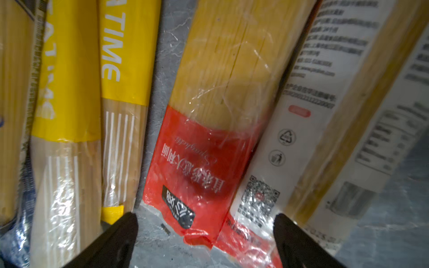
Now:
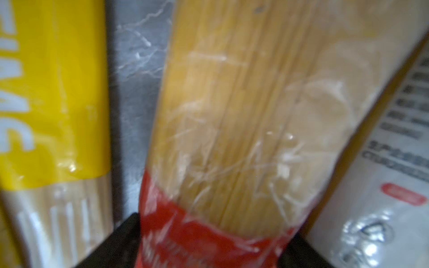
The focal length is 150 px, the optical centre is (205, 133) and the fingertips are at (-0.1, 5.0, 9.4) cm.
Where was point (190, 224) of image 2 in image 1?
[188, 123]
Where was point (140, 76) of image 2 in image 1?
[171, 55]
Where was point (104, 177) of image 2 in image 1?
[144, 108]
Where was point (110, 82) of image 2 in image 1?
[155, 58]
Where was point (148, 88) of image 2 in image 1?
[173, 62]
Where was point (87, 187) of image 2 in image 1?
[136, 110]
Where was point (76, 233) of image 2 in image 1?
[126, 135]
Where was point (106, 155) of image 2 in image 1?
[147, 95]
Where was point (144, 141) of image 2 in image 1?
[168, 93]
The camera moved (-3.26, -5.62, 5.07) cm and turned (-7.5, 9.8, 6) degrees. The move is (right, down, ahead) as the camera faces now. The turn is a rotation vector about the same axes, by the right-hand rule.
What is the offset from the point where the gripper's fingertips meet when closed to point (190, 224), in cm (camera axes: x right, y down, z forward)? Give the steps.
Match in image 1: (188, 123)
Lens distortion: small
Corrected for the turn = (188, 123) rotated by (7.5, -9.8, -6) degrees = (159, 106)
Disparity in y = 106 - 224 = -118 px
Pixels from centre = 106 - 133 = -27 px
Depth = (focal length × move down - pixels from centre × move ahead) / disparity = (150 × (-5.62) - (-27) × 5.07) / (-118) = (-843 - (-136.89)) / (-118) = -706.11 / (-118) = 6.0 cm
Right of the camera ≈ -0.6 cm
Down from the camera ≈ 3.4 cm
From the fingertips = (right, down, depth) - fingertips = (-0.6, 3.4, 6.0) - (-0.1, 5.0, 9.4) = (-0.5, -1.6, -3.4) cm
Between the fingers? no
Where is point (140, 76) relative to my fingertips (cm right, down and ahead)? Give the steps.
Match in image 1: (171, 55)
Lens distortion: small, but non-square pixels can throw off triangulation
Depth by eye ≈ 7.7 cm
Right of the camera = (x - centre x) × depth / focal length = (140 - 205) × 7.7 / 150 = -3.3 cm
Down from the camera = (y - centre y) × depth / focal length = (76 - 133) × 7.7 / 150 = -2.9 cm
From the fingertips = (right, down, depth) - fingertips = (-3.3, -2.9, 7.7) - (-0.1, 5.0, 9.4) = (-3.2, -7.9, -1.7) cm
Between the fingers? no
